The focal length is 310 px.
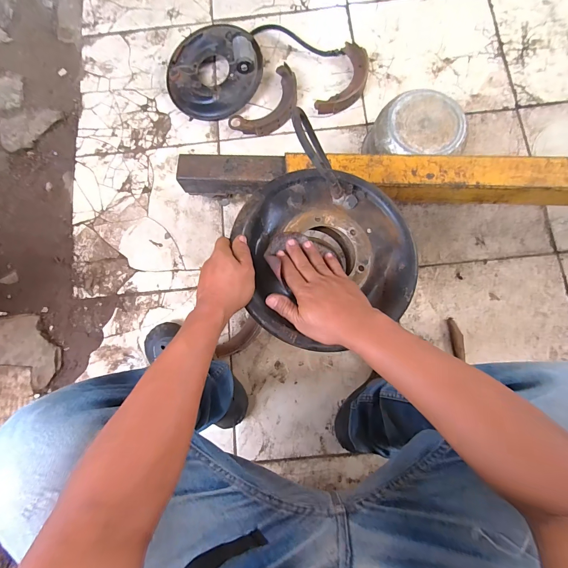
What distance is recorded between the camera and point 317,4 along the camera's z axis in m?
0.89

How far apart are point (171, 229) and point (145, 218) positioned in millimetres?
81

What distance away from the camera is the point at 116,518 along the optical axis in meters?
0.22

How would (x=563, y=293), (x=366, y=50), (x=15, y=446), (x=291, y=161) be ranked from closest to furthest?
(x=15, y=446) → (x=291, y=161) → (x=563, y=293) → (x=366, y=50)

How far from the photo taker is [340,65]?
0.85 metres

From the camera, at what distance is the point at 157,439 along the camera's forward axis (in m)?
0.26

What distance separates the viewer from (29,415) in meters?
0.28

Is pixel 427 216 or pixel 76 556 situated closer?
pixel 76 556

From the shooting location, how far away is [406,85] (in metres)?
0.83

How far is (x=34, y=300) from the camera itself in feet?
2.55

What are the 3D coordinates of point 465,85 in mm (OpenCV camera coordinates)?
(488, -535, 824)

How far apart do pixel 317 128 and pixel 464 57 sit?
1.469 ft

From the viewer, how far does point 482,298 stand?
28.69 inches

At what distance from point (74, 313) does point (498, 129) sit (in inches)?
46.52

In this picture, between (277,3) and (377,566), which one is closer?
(377,566)

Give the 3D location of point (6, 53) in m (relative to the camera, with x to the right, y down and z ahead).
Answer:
(-0.822, -0.680, 0.907)

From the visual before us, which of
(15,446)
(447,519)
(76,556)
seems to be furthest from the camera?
(447,519)

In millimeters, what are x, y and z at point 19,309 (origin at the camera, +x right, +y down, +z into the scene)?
(-671, 64, 779)

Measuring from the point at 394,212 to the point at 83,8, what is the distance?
3.748 feet

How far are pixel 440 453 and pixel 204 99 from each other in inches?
36.25

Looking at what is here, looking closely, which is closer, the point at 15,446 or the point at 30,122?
the point at 15,446

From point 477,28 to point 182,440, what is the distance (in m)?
1.19

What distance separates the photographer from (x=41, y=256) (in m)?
0.80
